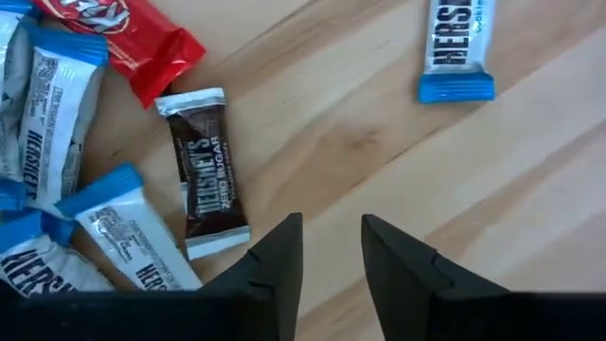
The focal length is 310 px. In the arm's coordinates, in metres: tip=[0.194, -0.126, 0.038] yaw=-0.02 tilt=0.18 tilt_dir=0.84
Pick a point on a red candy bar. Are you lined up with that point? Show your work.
Red candy bar: pixel (156, 50)
Spot straight below the gripper: (315, 190)
Gap right in the picture ≈ -0.068 m
Gap up in the picture ≈ 0.066 m
Picture right, in the arm's axes = (cos(yaw), sin(yaw)) = (cos(-0.02), sin(-0.02)) = (1.000, -0.020)
Picture up, in the arm's axes = (-sin(yaw), cos(yaw)) = (0.020, 1.000)
Move = gap right × picture right + gap up × picture up = -0.068 × (1.000, -0.020) + 0.066 × (0.020, 1.000) = (-0.067, 0.067) m
New position = tip + move = (0.194, -0.126) + (-0.067, 0.067) = (0.127, -0.059) m
Distance to move = √((-0.067)² + 0.067²) = 0.095 m
Lined up (within 0.02 m)? 0.095 ≥ 0.02, so no
